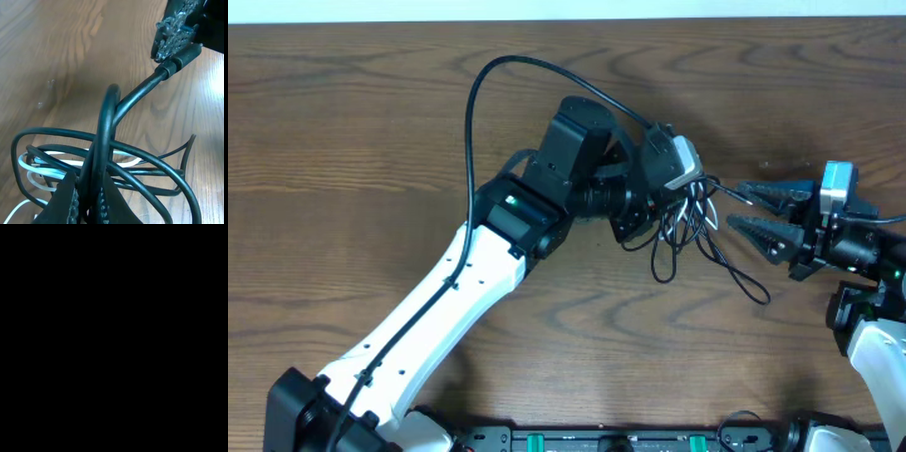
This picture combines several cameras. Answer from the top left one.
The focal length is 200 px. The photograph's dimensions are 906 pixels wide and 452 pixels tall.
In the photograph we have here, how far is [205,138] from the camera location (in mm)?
422

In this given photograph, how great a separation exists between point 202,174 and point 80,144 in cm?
22.5

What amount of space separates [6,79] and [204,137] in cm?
44.4

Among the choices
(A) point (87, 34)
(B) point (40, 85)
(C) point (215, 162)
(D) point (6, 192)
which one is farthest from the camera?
(A) point (87, 34)

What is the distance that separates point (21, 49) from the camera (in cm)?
49.7

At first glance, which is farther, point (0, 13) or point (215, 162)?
point (0, 13)

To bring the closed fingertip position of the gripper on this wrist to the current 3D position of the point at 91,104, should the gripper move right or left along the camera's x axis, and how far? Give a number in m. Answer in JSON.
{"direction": "left", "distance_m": 0.034}

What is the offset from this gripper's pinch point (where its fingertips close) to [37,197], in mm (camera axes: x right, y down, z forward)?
(-110, 106, 222)

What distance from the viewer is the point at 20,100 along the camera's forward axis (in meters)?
0.411

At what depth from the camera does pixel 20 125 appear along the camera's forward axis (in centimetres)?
37.8

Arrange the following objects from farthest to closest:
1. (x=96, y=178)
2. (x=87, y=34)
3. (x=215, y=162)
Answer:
(x=87, y=34), (x=215, y=162), (x=96, y=178)

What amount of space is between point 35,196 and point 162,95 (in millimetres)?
332

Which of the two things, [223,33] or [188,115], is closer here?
[223,33]

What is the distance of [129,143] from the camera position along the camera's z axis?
1.283ft

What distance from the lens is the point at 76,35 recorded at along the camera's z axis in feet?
1.825

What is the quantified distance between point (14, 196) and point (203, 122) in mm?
389

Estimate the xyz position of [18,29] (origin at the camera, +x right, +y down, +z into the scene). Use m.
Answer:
(-0.264, -0.232, 0.540)

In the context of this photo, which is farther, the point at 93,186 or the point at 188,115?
the point at 188,115

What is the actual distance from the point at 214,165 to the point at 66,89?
328 mm

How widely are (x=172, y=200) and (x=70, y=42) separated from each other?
17.19 inches

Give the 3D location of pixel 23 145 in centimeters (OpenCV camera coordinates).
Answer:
(-16.6, 6.2, 36.0)

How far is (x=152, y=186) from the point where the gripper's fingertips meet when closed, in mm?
264

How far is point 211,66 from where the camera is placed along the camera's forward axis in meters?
0.550

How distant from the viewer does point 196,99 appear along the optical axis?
47.9cm

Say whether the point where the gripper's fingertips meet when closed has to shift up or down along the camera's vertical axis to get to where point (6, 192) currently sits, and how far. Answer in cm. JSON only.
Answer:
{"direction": "down", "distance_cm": 9.7}

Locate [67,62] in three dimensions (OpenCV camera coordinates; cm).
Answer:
(-11.1, -12.2, 49.1)

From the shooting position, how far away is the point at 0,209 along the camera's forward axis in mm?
295
